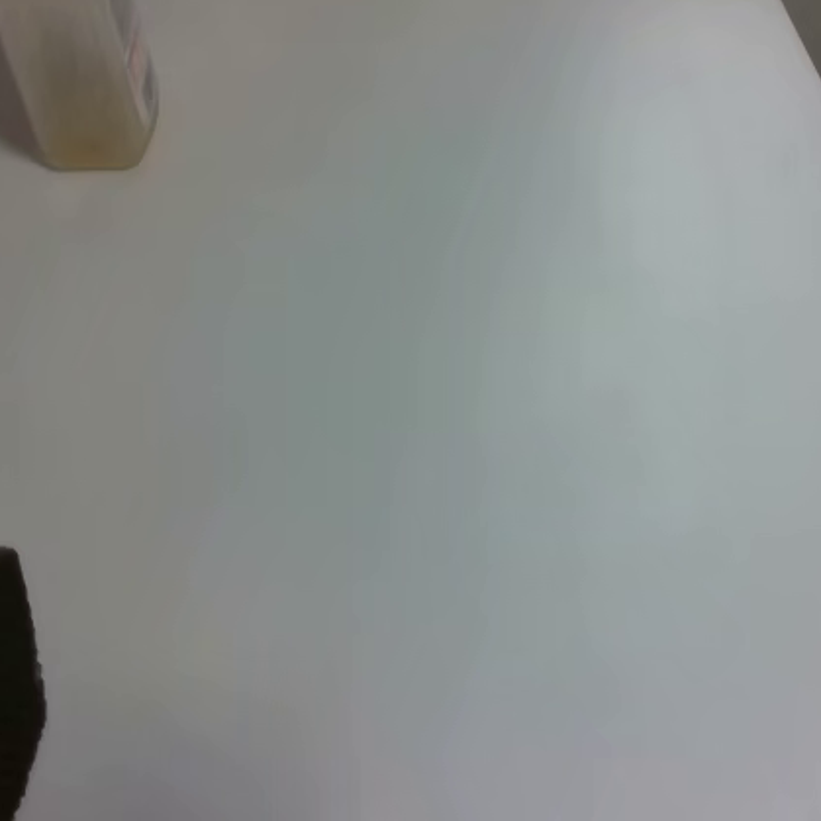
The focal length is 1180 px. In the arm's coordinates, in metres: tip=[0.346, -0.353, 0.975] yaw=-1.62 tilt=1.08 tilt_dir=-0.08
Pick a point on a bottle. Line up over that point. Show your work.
Bottle: at (61, 16)
Where the gripper would land: below the picture
Offset right in the picture ≈ -0.147 m
Offset up in the picture ≈ 0.310 m
Picture right, in the arm's axes = (cos(yaw), sin(yaw)) = (cos(-1.62), sin(-1.62)) = (-0.049, -0.999)
Picture up, in the arm's axes = (-sin(yaw), cos(yaw)) = (0.999, -0.049)
Move = offset right × picture right + offset up × picture up = -0.147 × (-0.049, -0.999) + 0.310 × (0.999, -0.049) = (0.317, 0.132) m
Target = tip + move = (0.346, -0.353) + (0.317, 0.132) = (0.663, -0.221) m
Length of the move = √(0.317² + 0.132²) = 0.343 m
Lined up before the move (within 0.02 m)? 0.343 ≥ 0.02, so no
